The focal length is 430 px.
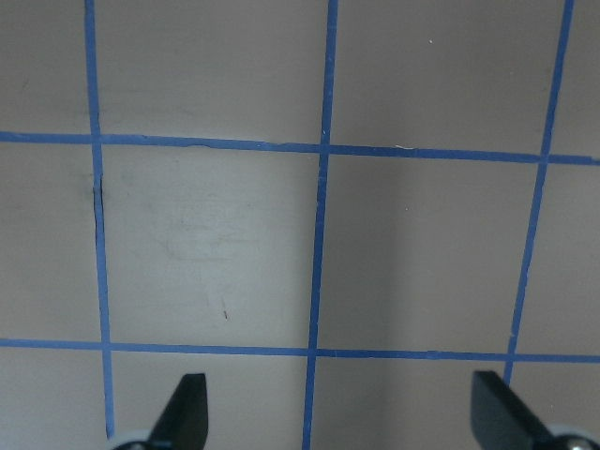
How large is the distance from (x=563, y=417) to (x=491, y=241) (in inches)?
10.13

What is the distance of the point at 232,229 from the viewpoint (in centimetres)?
47.9

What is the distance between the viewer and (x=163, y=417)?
11.7 centimetres

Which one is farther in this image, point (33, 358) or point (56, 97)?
point (33, 358)

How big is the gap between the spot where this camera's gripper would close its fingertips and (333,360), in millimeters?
372

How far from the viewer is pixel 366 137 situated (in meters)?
0.462

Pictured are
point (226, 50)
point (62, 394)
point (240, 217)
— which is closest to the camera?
point (226, 50)

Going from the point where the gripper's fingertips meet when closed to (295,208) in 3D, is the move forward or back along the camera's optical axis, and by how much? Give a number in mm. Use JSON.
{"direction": "forward", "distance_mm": 316}

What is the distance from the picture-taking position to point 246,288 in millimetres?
494

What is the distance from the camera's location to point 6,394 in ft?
1.684

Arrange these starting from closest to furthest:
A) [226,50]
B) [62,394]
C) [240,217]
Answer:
[226,50] < [240,217] < [62,394]

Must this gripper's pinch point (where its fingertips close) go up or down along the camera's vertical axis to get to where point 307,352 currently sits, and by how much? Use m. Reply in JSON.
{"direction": "down", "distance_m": 0.093}

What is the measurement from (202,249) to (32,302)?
20.4cm

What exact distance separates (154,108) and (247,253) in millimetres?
182

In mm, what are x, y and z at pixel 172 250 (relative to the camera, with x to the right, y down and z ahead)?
(-146, 30, 482)

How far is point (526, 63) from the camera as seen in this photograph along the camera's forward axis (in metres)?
0.451

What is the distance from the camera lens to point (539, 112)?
462mm

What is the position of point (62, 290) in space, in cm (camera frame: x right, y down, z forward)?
(-27.3, 7.4, 48.8)

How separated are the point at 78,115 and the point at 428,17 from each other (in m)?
0.374

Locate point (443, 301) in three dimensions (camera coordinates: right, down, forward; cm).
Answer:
(16.3, 9.0, 50.5)

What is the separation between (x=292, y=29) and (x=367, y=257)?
254mm

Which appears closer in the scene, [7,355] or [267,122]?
[267,122]

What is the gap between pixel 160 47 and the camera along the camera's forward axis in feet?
1.434

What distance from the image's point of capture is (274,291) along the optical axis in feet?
1.627

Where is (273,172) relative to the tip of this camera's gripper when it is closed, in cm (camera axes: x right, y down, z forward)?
(-4.5, -11.4, 30.7)
